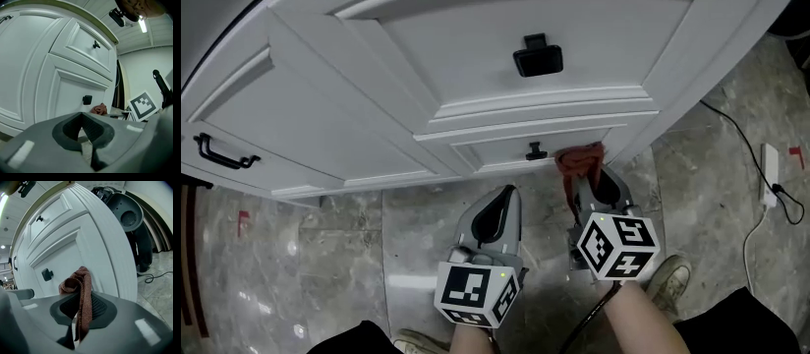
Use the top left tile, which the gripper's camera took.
What distance separates the spot at (82, 84) from the camera, in cm? 16.1 centimeters
What distance separates the cloth located at (98, 109) from the camera, in cm? 18.8 centimeters
What distance separates the spot at (126, 87) from the camera, in cm? 167.9 centimeters
What distance separates the spot at (42, 73) from the camera, in cm? 9.0 centimeters
What distance separates the spot at (117, 101) from the camera, in cm? 151.8 centimeters
